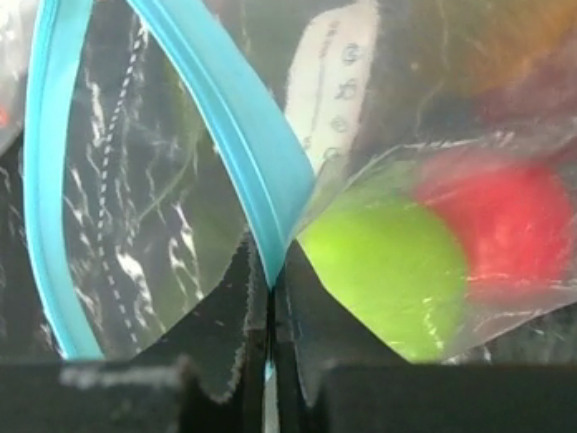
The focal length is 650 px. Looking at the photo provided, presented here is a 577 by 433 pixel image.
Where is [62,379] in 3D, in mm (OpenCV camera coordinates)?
(-12, 9, 35)

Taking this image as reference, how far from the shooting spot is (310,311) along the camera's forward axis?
0.10 meters

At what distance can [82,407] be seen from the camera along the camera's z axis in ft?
0.11

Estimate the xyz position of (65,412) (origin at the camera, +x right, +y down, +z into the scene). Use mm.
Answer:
(-11, 10, 34)

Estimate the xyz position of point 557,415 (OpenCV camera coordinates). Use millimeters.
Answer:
(14, 10, 34)

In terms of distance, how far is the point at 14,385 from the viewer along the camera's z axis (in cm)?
3.5

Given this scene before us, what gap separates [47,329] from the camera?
0.56 m

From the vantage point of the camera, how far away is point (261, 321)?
0.10m

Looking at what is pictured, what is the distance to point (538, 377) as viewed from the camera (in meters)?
0.04

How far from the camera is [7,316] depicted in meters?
0.59

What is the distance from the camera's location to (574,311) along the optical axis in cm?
35.1

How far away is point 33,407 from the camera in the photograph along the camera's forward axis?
3.4 cm
